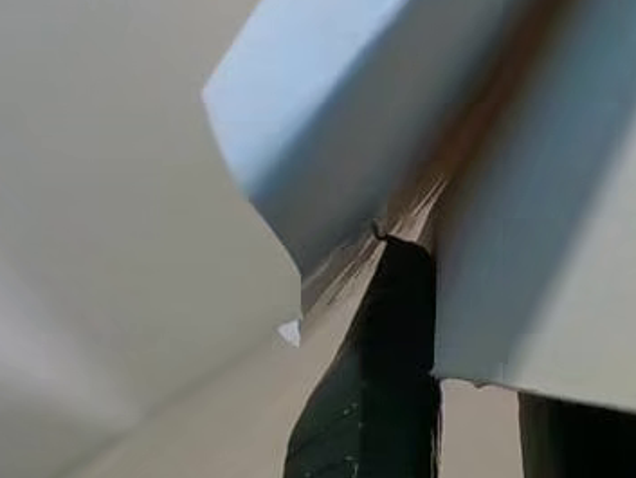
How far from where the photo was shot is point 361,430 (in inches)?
2.55

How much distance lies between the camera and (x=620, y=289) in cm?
5.8

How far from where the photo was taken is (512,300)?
0.065 metres

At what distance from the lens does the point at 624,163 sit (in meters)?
0.061

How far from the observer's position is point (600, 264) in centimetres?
5.9

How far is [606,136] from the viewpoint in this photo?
0.063 m

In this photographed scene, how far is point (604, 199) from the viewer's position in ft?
0.200
